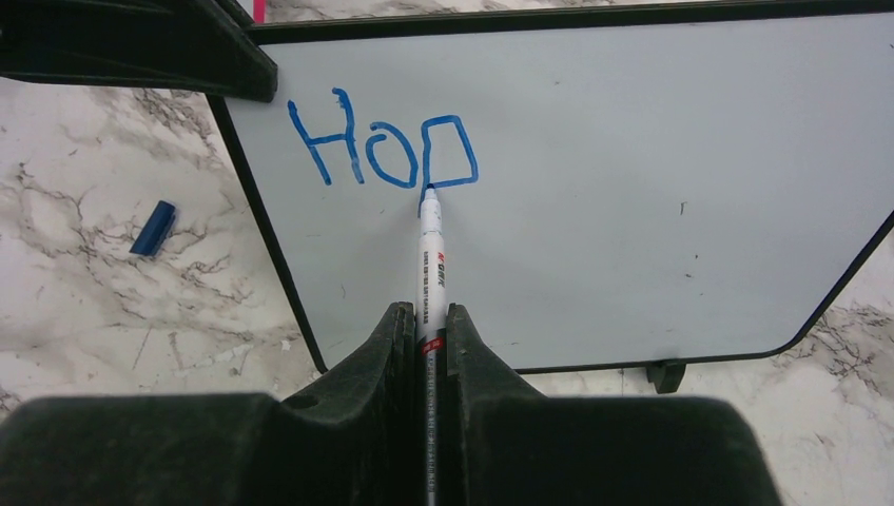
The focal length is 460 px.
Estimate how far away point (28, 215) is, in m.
0.32
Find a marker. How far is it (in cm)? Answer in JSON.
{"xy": [429, 274], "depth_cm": 15.3}
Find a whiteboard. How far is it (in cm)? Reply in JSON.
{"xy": [656, 160], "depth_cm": 19.0}
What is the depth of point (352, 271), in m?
0.23
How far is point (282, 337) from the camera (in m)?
0.31
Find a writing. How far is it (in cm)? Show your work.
Location: (383, 129)
Opposite edges: (367, 160), (473, 150)
Apparent size = sqrt((473 - 367)^2 + (160 - 150)^2) = 106 px
True size: about 4.3 cm
Depth = focal length * true size / apparent size = 460 * 4.3 / 106 = 18.7 cm
